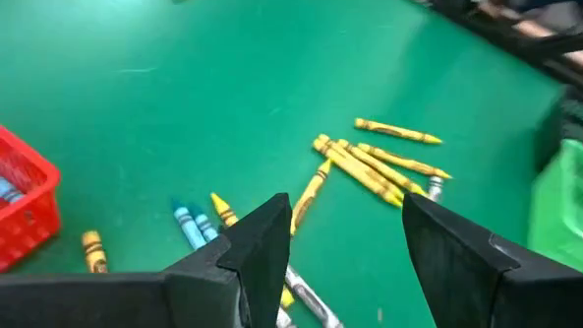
end effector tip to the blue crayon at (x=193, y=234) distance: 137mm
fingers to the orange basket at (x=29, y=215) forward along the gripper's pointing direction: 44mm
gripper advance needed to reach the yellow crayon at (x=364, y=124): 207mm
left or right from the jaws to the orange basket: Left
the yellow crayon at (x=364, y=124) left-right relation to gripper: Right
